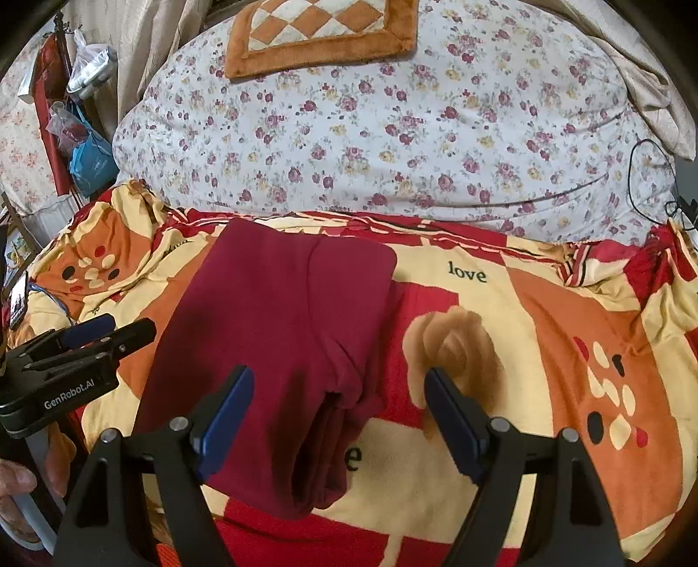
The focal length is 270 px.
Operator: What is the distance between the camera and the spot at (550, 318)?
Robot: 23.1 centimetres
Operator: Can you see the dark red garment? Yes or no?
Robot: yes
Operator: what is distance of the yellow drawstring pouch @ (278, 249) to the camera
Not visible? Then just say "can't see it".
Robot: can't see it
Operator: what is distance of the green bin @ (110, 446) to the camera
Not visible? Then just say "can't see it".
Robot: can't see it
Operator: is there a floral quilt here
Yes or no?
Robot: yes
